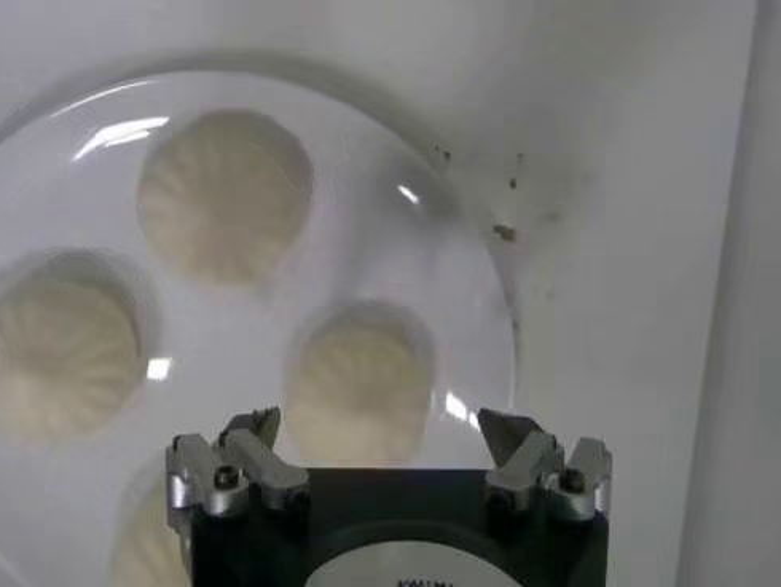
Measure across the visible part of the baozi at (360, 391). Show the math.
Physical span ≈ 8.2 cm
Endpoints: (289, 391), (429, 391)
Span in the image = 429 − 289 = 140 px
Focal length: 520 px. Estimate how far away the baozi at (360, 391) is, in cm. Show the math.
Distance from the camera = focal length × physical span / span in the image = 520 × 8.2 / 140 = 30.5 cm
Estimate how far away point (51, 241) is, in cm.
26.2
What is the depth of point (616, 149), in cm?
32.3
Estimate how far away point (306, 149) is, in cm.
27.4
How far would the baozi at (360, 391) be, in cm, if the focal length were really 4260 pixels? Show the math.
Distance from the camera = focal length × physical span / span in the image = 4260 × 8.2 / 140 = 249.5 cm
